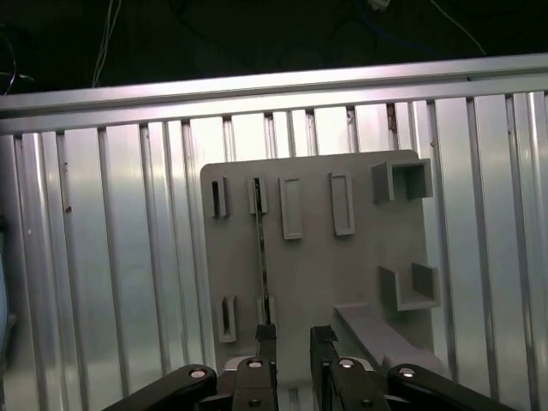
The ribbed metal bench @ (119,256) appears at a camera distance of 32 centimeters.
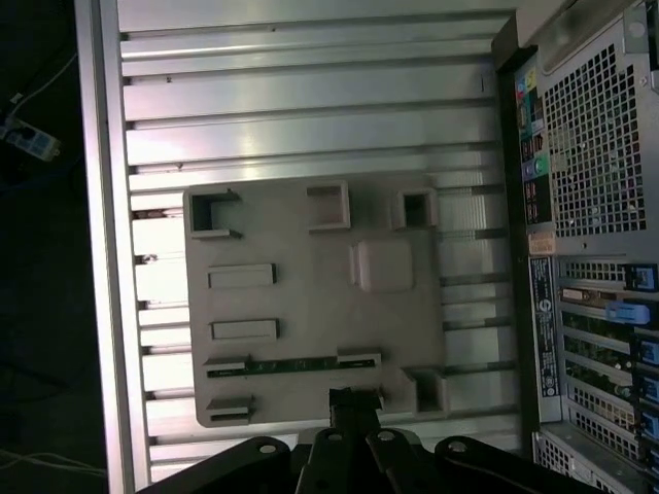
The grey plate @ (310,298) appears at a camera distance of 35 centimeters.
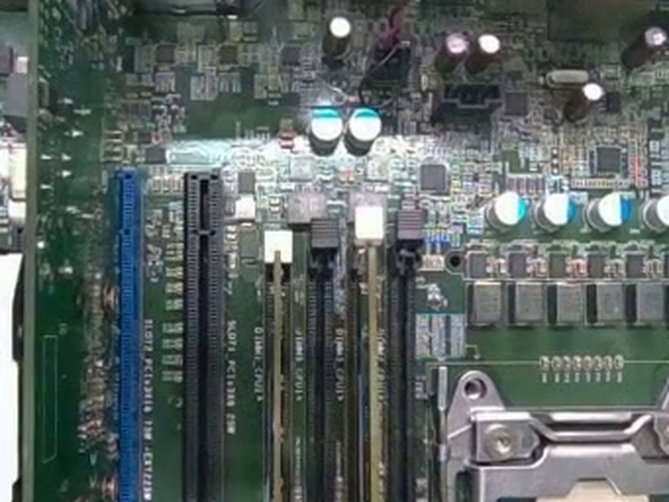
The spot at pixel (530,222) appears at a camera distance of 20 centimeters.
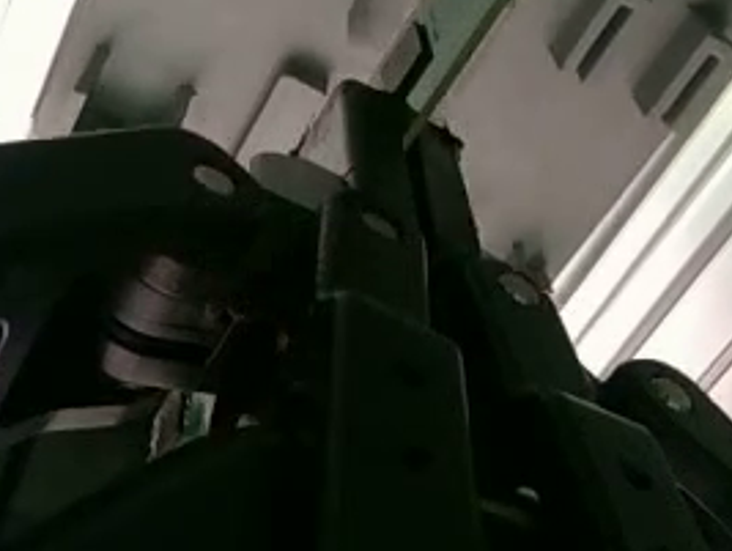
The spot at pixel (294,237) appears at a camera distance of 12 centimeters.
